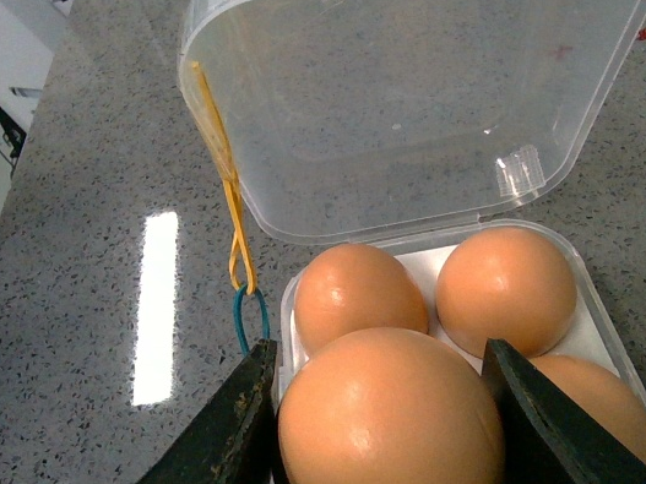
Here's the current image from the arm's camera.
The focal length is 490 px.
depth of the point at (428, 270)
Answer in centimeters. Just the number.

16.6

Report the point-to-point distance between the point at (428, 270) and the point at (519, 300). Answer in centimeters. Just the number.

3.7

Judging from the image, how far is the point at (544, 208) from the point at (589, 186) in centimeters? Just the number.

2.4

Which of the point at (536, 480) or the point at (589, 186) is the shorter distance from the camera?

point at (536, 480)

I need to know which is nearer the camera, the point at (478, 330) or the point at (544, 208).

point at (478, 330)

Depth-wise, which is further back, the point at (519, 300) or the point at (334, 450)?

point at (519, 300)

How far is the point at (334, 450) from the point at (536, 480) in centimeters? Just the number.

3.2

